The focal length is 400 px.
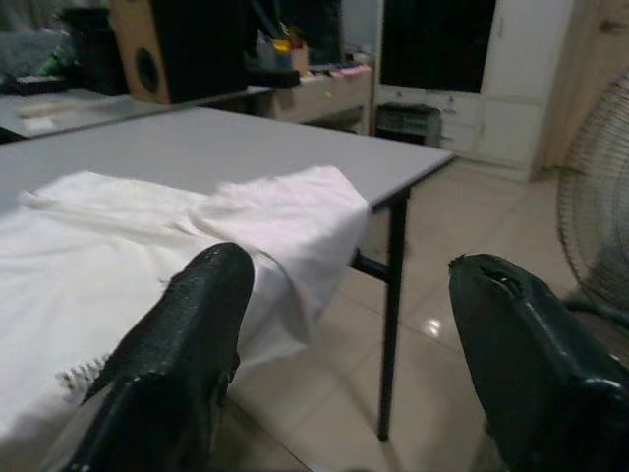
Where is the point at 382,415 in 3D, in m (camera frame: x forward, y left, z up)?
(0.868, -0.144, -0.390)

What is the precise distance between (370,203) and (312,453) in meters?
0.669

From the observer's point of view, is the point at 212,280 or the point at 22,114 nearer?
the point at 212,280

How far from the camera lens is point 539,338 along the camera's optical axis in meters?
0.064

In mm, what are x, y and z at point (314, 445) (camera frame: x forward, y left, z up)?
(902, 6, -474)

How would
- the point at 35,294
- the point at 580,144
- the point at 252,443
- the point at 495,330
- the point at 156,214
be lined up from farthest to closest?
the point at 252,443 > the point at 580,144 > the point at 156,214 > the point at 35,294 > the point at 495,330

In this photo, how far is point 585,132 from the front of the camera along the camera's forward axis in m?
0.628

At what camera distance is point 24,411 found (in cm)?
21.9

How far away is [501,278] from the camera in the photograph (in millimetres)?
80

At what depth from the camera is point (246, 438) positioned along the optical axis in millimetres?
929

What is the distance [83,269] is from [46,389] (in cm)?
11.5

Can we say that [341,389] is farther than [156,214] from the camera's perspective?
Yes

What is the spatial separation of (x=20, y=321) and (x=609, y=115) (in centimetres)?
73.3

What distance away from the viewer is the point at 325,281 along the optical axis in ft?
1.224

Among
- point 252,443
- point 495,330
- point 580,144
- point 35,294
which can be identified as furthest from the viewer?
point 252,443

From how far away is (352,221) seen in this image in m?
0.412

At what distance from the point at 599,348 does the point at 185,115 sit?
957mm

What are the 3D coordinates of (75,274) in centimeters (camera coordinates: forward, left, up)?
(31.6, 19.1, -3.1)

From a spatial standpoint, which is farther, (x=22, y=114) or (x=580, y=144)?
(x=22, y=114)

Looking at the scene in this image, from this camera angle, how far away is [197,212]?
0.427m

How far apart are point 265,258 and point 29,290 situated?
0.181 metres

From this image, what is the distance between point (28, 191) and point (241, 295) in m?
0.561

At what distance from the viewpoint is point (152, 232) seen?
38.2 centimetres
